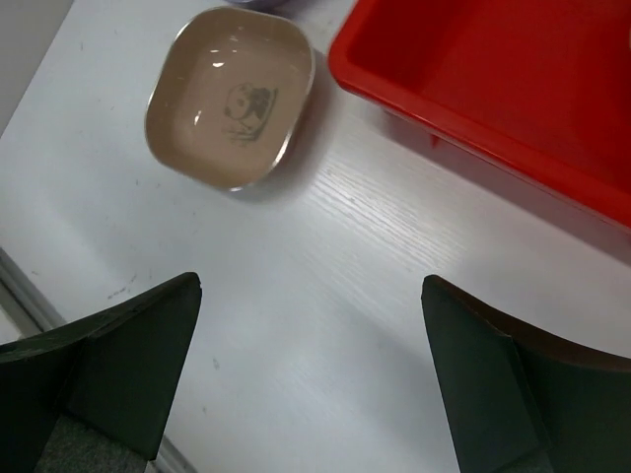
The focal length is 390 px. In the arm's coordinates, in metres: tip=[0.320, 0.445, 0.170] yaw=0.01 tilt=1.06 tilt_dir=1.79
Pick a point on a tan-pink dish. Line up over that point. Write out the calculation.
Tan-pink dish: at (229, 99)
Where the gripper would land: (385, 288)
Offset right in the image: about -0.133 m
Offset up in the image: about 0.165 m
Image right, in the arm's axes = (cos(yaw), sin(yaw)) = (cos(0.01), sin(0.01)) = (1.000, 0.010)
Image up, in the arm's axes = (-sin(yaw), cos(yaw)) = (-0.010, 1.000)
Move = offset right * image right + offset up * image up = -0.133 * (1.000, 0.010) + 0.165 * (-0.010, 1.000) = (-0.135, 0.164) m
Goal = tip + move = (0.320, 0.445) + (-0.135, 0.164) = (0.185, 0.609) m
Distance to move = sqrt((-0.135)^2 + 0.164^2) = 0.212 m
Lined up before moving (within 0.02 m)? 0.212 >= 0.02, so no
